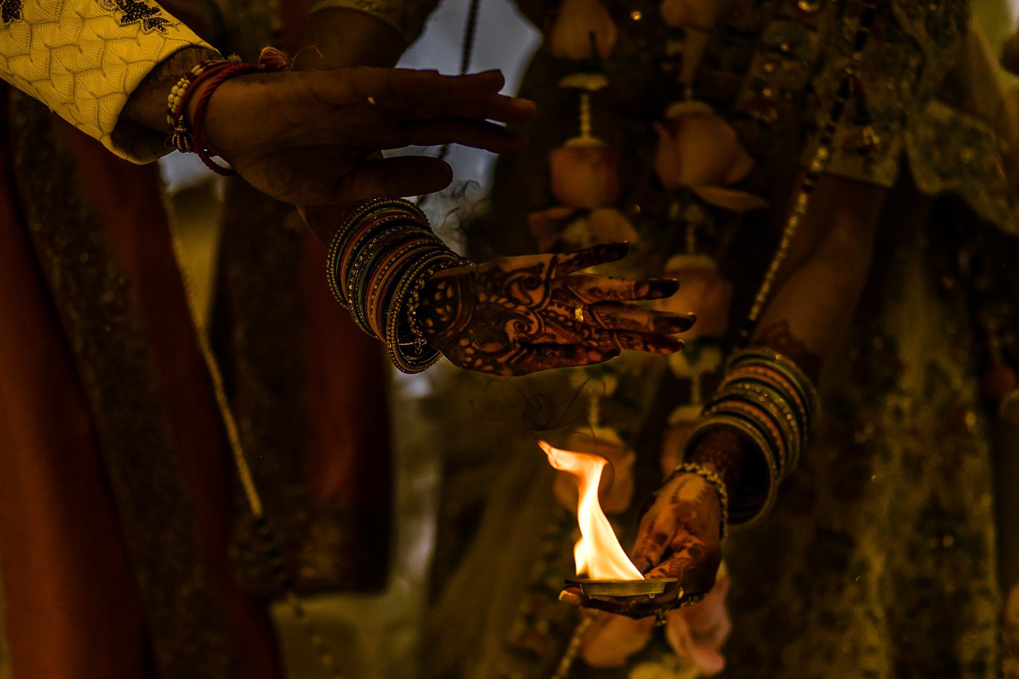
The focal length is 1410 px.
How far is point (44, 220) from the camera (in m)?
1.02
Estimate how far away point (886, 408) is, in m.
1.05
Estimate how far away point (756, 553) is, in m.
1.06
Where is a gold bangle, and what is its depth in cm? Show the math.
Location: (753, 441)
Edge pixels: (713, 415), (768, 510)
Size in pixels = √((768 − 713)² + (510 − 415)²) = 110 px
True size ≈ 6.4 cm
Distance from the camera = focal length × true size ÷ size in pixels = 1410 × 6.4 ÷ 110 = 82.0 cm
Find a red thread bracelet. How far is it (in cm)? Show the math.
Location: (211, 86)
Edge pixels: (193, 150), (267, 47)
Size in pixels = √((267 − 193)² + (150 − 47)²) = 127 px
True size ≈ 6.9 cm
Distance from the camera = focal length × true size ÷ size in pixels = 1410 × 6.9 ÷ 127 = 76.6 cm
